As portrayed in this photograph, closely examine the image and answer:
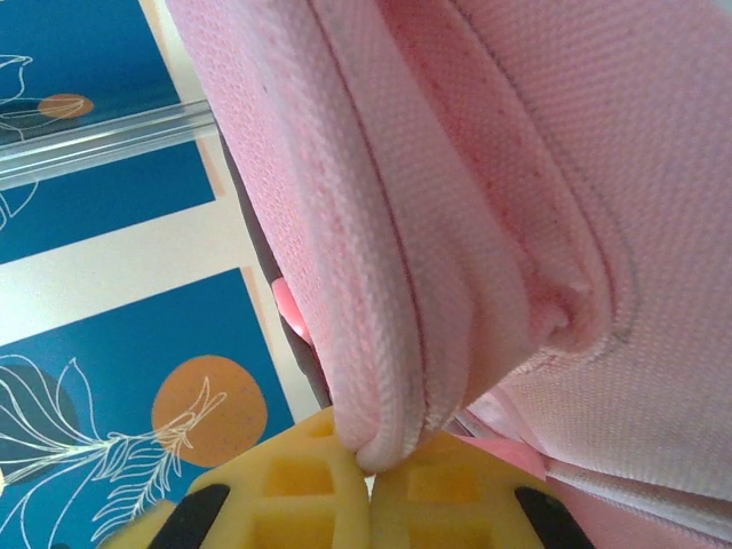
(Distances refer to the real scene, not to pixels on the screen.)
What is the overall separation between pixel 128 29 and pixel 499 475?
0.56 m

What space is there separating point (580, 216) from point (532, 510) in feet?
0.16

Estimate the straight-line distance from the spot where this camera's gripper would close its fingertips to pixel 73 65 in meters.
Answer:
0.58

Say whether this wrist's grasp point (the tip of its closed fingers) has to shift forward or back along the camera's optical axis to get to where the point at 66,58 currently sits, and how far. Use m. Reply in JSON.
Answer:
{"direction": "forward", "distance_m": 0.385}

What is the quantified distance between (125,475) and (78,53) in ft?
1.79

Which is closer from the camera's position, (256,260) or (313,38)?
(313,38)

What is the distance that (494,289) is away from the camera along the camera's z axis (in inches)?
2.93

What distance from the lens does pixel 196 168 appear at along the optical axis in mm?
678

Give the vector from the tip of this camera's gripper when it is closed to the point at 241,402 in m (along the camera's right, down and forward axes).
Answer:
(-0.181, 0.159, 0.573)

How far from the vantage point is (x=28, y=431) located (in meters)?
0.61

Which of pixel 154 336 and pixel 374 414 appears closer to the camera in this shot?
pixel 374 414

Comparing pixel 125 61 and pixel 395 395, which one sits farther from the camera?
pixel 125 61

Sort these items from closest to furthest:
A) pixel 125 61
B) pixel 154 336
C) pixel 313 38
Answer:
pixel 313 38, pixel 125 61, pixel 154 336

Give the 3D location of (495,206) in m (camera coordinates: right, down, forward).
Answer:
(0.024, -0.012, 0.081)

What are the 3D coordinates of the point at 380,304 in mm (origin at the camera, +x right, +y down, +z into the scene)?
(3, 5, 63)

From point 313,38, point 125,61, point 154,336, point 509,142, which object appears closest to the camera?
point 313,38

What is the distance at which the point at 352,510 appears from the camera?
5.8 centimetres

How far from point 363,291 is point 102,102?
0.66 metres

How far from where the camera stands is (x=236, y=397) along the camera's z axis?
666mm

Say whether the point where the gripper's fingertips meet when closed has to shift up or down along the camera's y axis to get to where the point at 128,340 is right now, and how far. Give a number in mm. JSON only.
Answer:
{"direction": "down", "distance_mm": 63}

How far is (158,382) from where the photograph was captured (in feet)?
2.12

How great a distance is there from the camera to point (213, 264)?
0.67 meters

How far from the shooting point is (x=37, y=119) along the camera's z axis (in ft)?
1.85

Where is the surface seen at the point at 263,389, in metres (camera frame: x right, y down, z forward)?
(-0.149, 0.176, 0.674)

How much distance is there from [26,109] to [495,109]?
652 millimetres

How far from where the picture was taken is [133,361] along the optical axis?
25.27 inches

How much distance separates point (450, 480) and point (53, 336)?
0.72 meters
